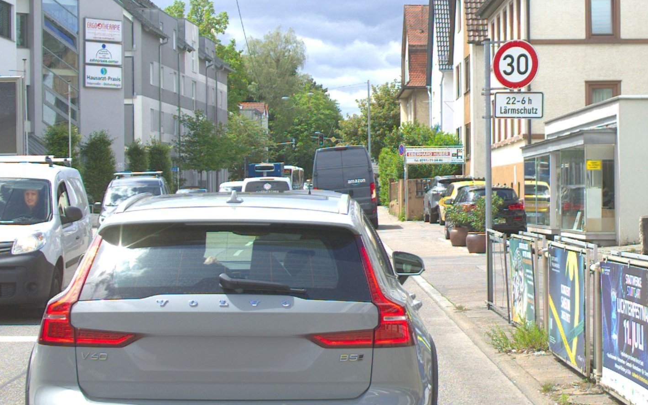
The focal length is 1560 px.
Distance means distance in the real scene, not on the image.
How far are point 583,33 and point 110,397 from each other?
140 ft

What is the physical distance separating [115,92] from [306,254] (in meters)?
66.2

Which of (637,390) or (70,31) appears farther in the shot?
(70,31)

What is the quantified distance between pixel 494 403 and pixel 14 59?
56891 mm

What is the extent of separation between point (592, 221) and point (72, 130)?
3157cm

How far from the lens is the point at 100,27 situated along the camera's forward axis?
72.2m

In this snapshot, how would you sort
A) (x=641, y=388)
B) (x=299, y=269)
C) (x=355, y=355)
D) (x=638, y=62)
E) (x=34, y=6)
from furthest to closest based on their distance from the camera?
(x=34, y=6), (x=638, y=62), (x=641, y=388), (x=299, y=269), (x=355, y=355)

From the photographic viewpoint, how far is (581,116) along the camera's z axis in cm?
3940

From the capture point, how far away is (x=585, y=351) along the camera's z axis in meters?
12.0

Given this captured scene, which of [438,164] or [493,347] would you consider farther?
[438,164]

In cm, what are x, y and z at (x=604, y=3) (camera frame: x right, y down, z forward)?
(861, -605, 4783)

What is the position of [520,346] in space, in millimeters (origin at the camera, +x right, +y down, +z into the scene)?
(1734, 1260, 13733)

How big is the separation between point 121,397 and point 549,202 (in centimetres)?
3457

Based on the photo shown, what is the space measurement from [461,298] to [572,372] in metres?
8.46

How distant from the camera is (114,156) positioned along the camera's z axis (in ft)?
227

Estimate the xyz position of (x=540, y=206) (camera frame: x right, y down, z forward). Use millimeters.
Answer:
(5952, 123, 42970)

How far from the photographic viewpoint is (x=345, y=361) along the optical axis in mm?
6237

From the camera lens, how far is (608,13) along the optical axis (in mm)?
47979

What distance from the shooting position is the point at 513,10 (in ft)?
177

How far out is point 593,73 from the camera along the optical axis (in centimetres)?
4774

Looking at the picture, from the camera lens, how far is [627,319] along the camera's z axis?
10268 millimetres

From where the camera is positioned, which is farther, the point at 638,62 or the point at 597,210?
the point at 638,62

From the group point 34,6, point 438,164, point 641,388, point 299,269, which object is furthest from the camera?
point 34,6
